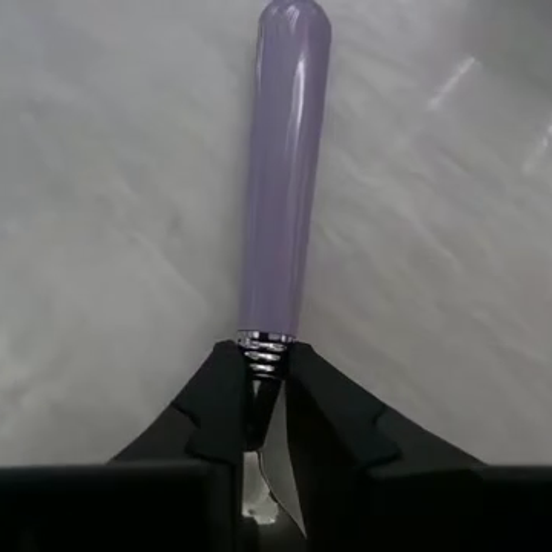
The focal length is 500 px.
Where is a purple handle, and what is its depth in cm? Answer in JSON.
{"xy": [296, 31], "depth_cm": 11.1}
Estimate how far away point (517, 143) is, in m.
0.109
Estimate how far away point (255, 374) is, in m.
0.099
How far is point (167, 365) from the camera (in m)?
0.104
